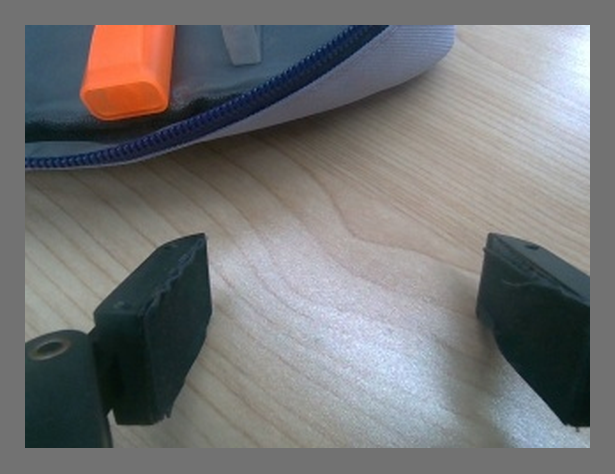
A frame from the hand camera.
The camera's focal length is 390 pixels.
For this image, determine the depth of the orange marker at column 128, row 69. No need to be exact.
about 11 centimeters
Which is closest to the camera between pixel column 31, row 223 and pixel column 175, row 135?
pixel column 175, row 135
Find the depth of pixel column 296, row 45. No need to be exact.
about 15 centimeters
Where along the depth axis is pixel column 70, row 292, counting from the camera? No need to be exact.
about 11 centimeters
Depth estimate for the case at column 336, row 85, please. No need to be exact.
about 12 centimeters
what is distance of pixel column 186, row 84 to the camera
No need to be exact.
about 13 centimeters
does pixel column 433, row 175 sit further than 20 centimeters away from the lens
no
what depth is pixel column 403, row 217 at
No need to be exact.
about 12 centimeters
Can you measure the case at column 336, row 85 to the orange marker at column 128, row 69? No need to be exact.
about 6 centimeters
